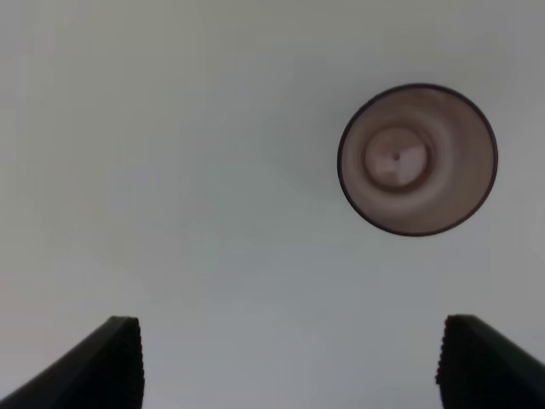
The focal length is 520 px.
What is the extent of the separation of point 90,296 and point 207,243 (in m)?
0.092

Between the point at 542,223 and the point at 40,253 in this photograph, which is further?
the point at 40,253

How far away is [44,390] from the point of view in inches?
3.20

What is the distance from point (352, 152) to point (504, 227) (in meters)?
0.100

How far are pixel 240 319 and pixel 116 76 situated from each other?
17.8cm

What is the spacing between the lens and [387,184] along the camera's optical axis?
1.056 ft

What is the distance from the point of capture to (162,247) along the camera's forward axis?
0.346m

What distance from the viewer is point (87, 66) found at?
341 mm

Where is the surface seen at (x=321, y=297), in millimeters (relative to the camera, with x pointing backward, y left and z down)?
(-333, -32, 61)

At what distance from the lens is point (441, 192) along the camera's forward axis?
12.29 inches

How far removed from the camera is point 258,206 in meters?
0.333

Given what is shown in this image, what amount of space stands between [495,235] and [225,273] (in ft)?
0.554

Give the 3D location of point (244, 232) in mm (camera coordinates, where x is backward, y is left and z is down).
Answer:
(-336, 17, 19)

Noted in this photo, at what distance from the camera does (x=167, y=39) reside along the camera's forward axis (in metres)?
0.332

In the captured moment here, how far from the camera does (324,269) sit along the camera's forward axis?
330 millimetres

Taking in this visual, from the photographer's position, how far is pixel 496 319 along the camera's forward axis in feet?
1.043

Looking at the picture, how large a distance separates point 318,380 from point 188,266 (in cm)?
11.3

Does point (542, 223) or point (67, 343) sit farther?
point (67, 343)

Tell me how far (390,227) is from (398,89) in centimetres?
6.1

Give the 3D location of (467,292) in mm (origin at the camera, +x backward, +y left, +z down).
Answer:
(-319, -119, 55)
